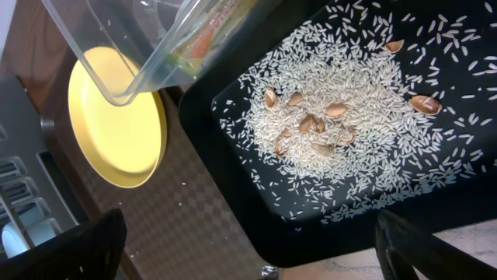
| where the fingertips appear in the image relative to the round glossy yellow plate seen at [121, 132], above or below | below |
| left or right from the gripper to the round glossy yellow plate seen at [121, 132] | left |
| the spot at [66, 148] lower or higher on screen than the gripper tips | higher |
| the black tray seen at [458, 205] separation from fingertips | 0.17 metres |
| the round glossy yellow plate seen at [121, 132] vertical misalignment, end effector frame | 0.07 metres down |
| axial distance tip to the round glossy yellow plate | 0.25 metres |
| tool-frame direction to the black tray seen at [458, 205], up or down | down |
